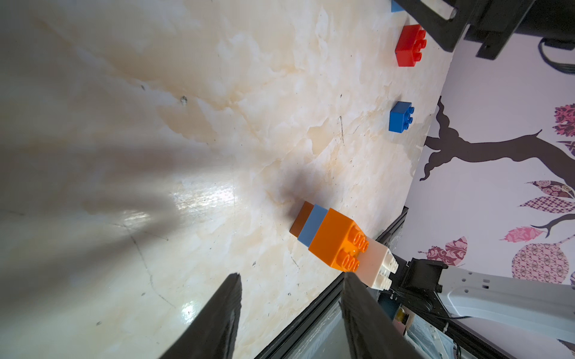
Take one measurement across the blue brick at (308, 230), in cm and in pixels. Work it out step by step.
Actual size ≈ 2.9 cm
Opposite edges: (302, 243), (321, 207)
Apparent size = √((321 - 302)² + (243 - 207)²) = 41 px
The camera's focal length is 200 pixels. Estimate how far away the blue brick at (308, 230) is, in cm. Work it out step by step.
Distance from the camera = focal length × actual size / apparent size = 200 × 2.9 / 41 = 14.1 cm
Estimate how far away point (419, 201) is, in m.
0.660
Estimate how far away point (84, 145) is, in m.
0.069
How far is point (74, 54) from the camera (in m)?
0.062
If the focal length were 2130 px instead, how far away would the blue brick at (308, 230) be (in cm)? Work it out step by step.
Distance from the camera = focal length × actual size / apparent size = 2130 × 2.9 / 41 = 150.7 cm
